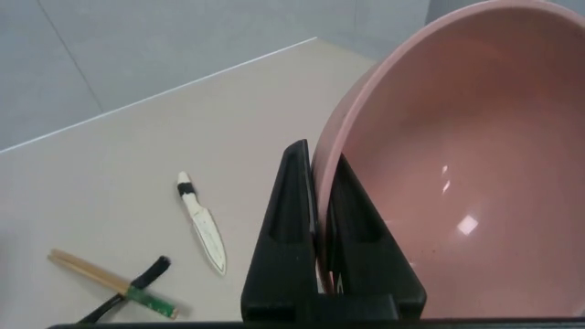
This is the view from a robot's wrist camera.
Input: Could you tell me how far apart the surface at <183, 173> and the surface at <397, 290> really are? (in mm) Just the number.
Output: 480
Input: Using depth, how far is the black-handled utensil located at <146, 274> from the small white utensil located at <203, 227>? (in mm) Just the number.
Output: 90
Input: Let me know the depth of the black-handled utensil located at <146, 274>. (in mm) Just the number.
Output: 362
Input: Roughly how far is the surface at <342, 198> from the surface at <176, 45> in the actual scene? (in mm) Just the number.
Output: 719
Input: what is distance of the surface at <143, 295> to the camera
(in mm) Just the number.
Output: 325
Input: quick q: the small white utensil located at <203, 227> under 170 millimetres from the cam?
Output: No.
